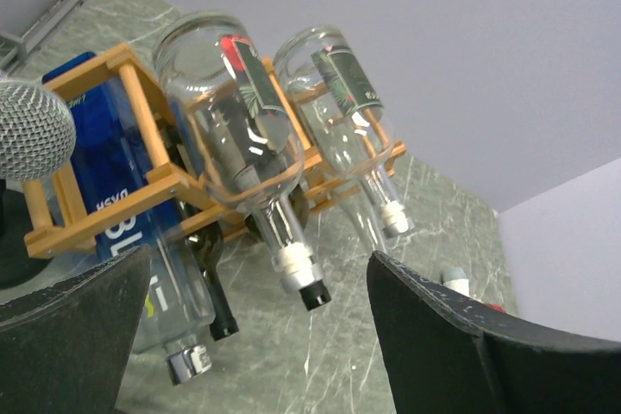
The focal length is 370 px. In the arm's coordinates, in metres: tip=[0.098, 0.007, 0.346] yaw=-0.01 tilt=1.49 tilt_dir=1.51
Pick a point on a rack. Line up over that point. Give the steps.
Rack: pixel (54, 239)
Where the gripper would land: (98, 374)
Offset right in the image ≈ -0.077 m
Offset up in the image ≈ 0.063 m
Image right, in the arm's axes = (cos(yaw), sin(yaw)) = (cos(-0.01), sin(-0.01)) = (1.000, -0.010)
Image up, in the arm's axes = (-sin(yaw), cos(yaw)) = (0.010, 1.000)
Move = offset right * image right + offset up * image up = -0.077 * (1.000, -0.010) + 0.063 * (0.010, 1.000) = (-0.076, 0.064) m
New position = tip + move = (0.098, 0.007) + (-0.076, 0.064) = (0.022, 0.071) m
Length of the move = sqrt((-0.076)^2 + 0.064^2) = 0.099 m
Lined up before moving (within 0.02 m)? 0.099 >= 0.02, so no
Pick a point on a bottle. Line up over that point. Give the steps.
Bottle: pixel (235, 127)
Where the gripper would land: (98, 374)
Offset right in the image ≈ 0.017 m
Offset up in the image ≈ 0.144 m
Image right, in the arm's axes = (cos(yaw), sin(yaw)) = (cos(-0.01), sin(-0.01)) = (1.000, -0.010)
Image up, in the arm's axes = (-sin(yaw), cos(yaw)) = (0.010, 1.000)
Move = offset right * image right + offset up * image up = 0.017 * (1.000, -0.010) + 0.144 * (0.010, 1.000) = (0.018, 0.144) m
New position = tip + move = (0.098, 0.007) + (0.018, 0.144) = (0.116, 0.151) m
Length of the move = sqrt(0.018^2 + 0.144^2) = 0.145 m
Lined up before moving (within 0.02 m)? 0.145 >= 0.02, so no
